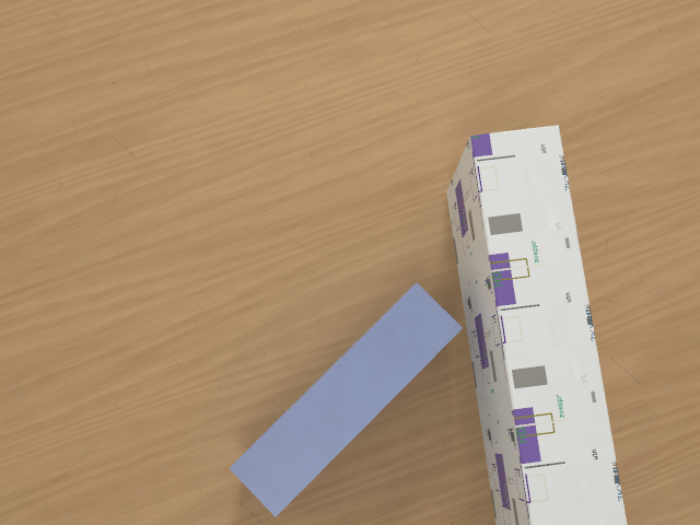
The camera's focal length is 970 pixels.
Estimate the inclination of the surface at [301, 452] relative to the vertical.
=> around 90°
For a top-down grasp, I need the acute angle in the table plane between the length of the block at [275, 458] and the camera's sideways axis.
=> around 45°
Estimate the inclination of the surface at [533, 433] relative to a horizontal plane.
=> around 0°
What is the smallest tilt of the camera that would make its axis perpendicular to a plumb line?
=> around 80°
